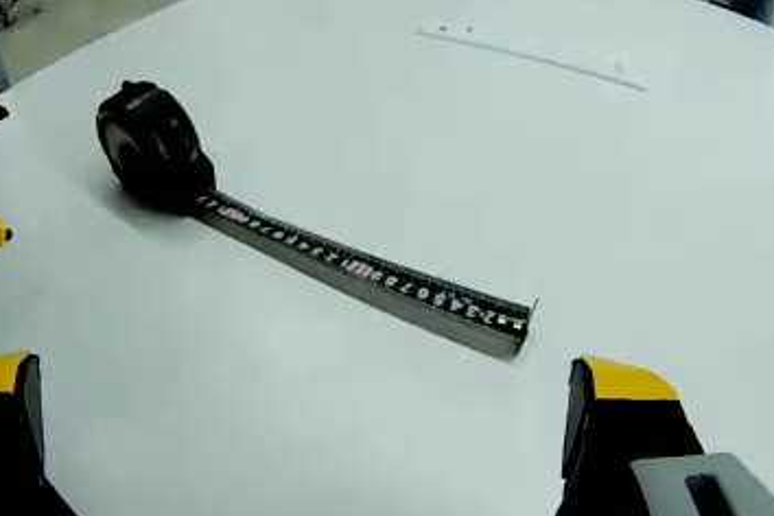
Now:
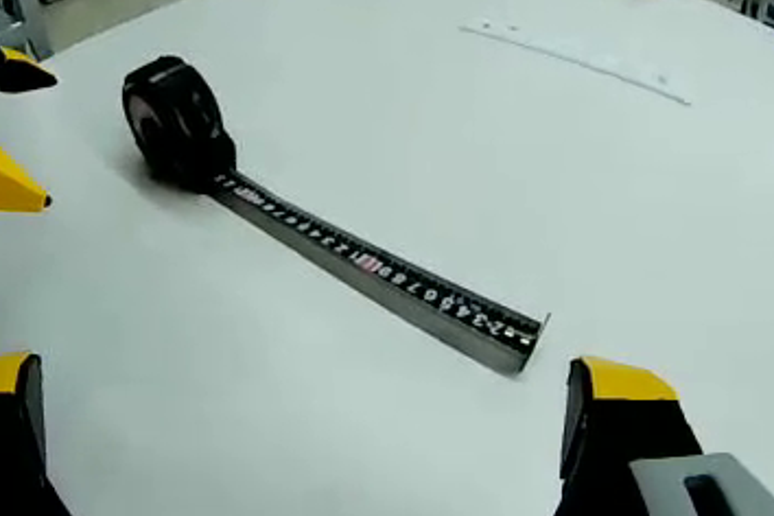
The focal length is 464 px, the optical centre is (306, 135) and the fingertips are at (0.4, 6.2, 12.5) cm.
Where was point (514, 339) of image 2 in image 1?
[507, 325]
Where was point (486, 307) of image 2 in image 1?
[477, 299]
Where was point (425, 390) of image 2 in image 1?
[427, 383]
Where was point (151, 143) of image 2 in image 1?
[130, 169]
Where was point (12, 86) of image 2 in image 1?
out of view
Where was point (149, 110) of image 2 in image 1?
[127, 137]
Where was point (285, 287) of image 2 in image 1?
[276, 298]
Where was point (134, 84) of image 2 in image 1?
[109, 112]
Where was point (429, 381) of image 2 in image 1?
[425, 375]
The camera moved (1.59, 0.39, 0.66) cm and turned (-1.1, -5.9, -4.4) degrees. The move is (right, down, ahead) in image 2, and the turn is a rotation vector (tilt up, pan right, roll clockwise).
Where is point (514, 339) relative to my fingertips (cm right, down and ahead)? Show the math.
In image 1: (507, 325)
Lens distortion: too large to triangulate
Depth by eye ≈ 19.0 cm
Right of the camera ≈ 9.9 cm
Down from the camera ≈ 9.7 cm
From the fingertips = (right, down, depth) - fingertips = (9.9, 9.7, 19.0) - (0.4, 6.2, 12.5) = (9.5, 3.5, 6.5) cm
Between the fingers? no
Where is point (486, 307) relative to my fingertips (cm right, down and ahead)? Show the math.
In image 1: (477, 299)
Lens distortion: too large to triangulate
Depth by eye ≈ 20.9 cm
Right of the camera ≈ 9.1 cm
Down from the camera ≈ 8.6 cm
From the fingertips = (right, down, depth) - fingertips = (9.1, 8.6, 20.9) - (0.4, 6.2, 12.5) = (8.7, 2.4, 8.4) cm
Between the fingers? no
